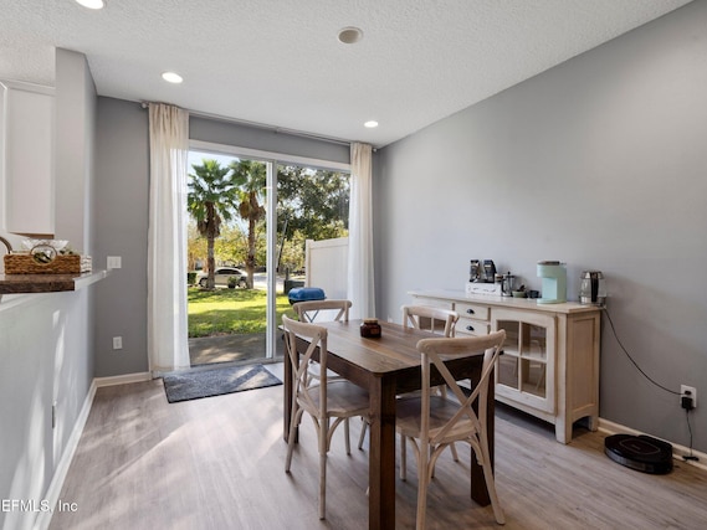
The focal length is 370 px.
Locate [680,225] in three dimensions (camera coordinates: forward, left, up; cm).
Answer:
(231, -196, 24)

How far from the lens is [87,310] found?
9.42ft

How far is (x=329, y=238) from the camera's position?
476 cm

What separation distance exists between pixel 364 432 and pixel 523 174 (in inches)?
96.5

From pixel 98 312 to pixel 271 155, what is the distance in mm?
2362

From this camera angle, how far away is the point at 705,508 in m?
1.84

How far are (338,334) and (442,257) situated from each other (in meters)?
2.14

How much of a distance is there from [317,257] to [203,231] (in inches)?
56.0

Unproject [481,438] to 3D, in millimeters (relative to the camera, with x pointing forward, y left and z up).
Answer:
(1690, -572, -783)

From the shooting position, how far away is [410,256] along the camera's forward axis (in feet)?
14.7

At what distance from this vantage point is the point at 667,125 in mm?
2369

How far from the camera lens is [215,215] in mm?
3965

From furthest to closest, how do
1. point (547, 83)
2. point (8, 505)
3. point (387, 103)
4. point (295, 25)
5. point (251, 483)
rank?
point (387, 103) → point (547, 83) → point (295, 25) → point (251, 483) → point (8, 505)

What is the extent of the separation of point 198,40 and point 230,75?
0.49 metres

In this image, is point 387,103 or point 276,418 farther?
point 387,103

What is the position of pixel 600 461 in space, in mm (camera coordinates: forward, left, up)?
(2245, -1452, -1158)

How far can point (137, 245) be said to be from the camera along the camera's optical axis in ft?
11.3

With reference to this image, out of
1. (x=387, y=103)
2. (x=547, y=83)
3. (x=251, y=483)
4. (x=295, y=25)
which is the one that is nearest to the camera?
(x=251, y=483)

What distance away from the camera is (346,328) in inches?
95.8

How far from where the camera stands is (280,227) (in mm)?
4302

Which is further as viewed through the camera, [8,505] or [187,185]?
[187,185]

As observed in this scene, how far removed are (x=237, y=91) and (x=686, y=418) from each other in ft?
13.2

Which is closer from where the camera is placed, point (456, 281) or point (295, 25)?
point (295, 25)
